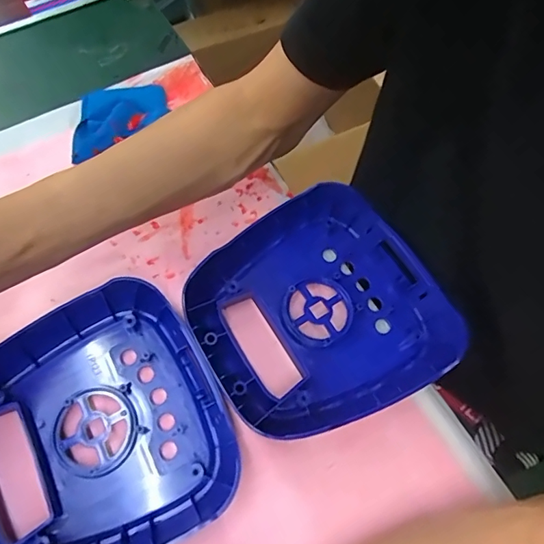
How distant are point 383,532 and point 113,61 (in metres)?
0.469

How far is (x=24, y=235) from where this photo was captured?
10.55 inches

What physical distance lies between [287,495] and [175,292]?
0.550ft

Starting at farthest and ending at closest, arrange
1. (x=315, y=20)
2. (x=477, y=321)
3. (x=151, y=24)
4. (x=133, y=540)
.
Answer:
(x=151, y=24), (x=477, y=321), (x=133, y=540), (x=315, y=20)

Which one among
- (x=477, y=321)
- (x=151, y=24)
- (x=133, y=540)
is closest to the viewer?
(x=133, y=540)

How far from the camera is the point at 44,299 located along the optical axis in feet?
1.197

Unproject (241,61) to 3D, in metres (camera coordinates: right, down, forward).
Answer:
(-0.073, -0.512, 1.104)

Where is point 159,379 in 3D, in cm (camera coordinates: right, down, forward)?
(-8.4, 7.8, 35.2)

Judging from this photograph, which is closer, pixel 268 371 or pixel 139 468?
pixel 139 468

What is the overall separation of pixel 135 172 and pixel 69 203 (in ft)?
0.160

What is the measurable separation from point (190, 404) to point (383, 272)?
7.31 inches

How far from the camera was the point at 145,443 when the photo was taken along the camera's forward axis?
0.334m

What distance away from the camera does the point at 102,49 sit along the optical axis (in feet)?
1.542

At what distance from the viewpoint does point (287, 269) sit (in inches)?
15.79

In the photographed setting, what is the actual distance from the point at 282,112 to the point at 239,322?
0.165m

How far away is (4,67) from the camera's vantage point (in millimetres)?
447

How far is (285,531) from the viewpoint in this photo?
33.1 centimetres

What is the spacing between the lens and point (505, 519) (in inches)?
11.75

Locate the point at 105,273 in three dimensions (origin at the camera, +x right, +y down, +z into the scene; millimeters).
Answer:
(-136, 1, 377)

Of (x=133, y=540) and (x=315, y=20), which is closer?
(x=315, y=20)

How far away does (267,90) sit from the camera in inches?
12.94

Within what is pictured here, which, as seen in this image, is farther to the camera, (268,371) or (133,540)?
(268,371)

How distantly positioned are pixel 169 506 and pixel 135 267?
173 millimetres
